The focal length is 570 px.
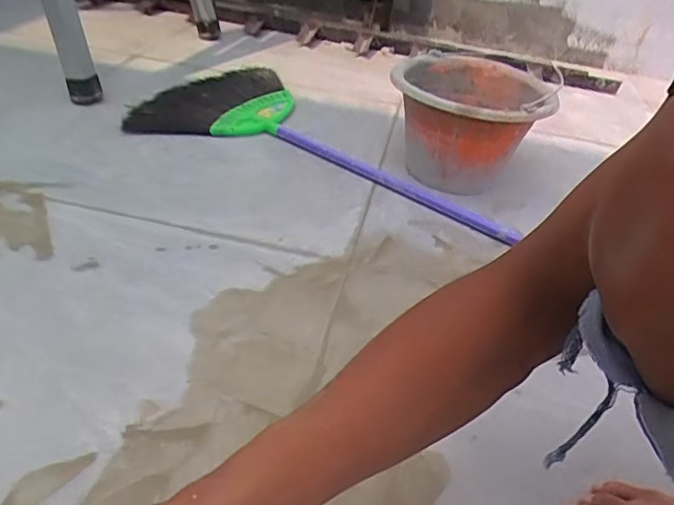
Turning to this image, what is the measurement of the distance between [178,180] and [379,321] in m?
0.395

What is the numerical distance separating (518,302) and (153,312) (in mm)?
411

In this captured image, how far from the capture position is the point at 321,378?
57.0 centimetres

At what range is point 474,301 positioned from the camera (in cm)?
35.9

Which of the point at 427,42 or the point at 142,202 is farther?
the point at 427,42

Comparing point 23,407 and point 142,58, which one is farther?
point 142,58

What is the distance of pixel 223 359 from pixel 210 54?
3.096ft

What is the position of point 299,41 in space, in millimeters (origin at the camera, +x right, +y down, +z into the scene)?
(-98, -559, 1501)

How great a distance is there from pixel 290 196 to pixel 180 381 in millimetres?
396

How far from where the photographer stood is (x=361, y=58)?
1.475m

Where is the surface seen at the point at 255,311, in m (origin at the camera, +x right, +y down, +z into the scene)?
(-0.092, 0.066, 0.638)

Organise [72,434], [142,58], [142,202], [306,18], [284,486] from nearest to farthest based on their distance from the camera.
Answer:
[284,486] < [72,434] < [142,202] < [142,58] < [306,18]

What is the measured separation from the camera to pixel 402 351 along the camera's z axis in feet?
1.158

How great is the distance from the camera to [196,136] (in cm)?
94.9

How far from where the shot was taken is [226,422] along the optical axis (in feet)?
1.680

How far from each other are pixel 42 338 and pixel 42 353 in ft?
0.066

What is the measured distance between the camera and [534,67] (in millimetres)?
1442

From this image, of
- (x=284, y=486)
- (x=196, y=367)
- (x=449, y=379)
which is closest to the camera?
(x=284, y=486)

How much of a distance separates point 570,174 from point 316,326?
2.255ft

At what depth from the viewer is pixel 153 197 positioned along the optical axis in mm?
806

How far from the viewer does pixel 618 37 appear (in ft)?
5.285

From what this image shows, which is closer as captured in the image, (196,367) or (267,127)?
(196,367)

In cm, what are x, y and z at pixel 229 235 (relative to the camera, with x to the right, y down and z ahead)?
(-14.2, -2.2, 75.1)
